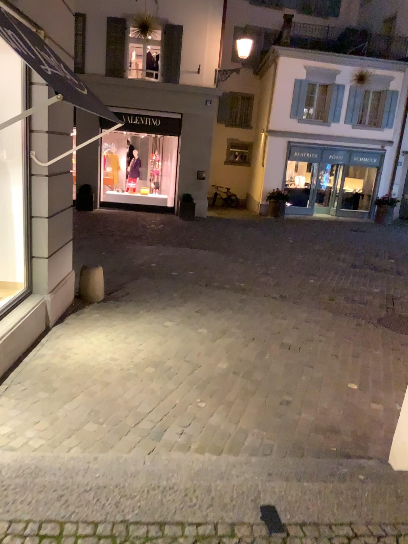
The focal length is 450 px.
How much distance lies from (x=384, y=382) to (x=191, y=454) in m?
2.30

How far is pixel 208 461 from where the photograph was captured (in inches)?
94.5

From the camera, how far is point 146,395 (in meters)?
3.47

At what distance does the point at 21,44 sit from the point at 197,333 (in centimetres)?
313

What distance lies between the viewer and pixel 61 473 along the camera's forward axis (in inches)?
77.7

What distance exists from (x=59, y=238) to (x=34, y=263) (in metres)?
0.41

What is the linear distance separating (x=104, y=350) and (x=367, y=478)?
8.78ft

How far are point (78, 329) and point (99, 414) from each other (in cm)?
169

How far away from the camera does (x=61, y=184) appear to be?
4441 mm

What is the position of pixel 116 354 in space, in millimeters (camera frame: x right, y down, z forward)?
(-791, 814, 4133)

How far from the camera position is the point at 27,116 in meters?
4.19

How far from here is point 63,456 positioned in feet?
7.51

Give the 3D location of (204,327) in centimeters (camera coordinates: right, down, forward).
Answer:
(1, 68, 500)

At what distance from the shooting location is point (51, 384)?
349cm

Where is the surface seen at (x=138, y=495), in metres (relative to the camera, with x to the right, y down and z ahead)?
(-0.27, 0.96, 1.90)

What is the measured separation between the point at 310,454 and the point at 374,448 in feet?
1.68

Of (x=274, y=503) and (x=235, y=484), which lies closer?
(x=274, y=503)

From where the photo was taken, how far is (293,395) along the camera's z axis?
12.2ft

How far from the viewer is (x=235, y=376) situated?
13.0 feet

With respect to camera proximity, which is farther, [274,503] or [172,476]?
[172,476]
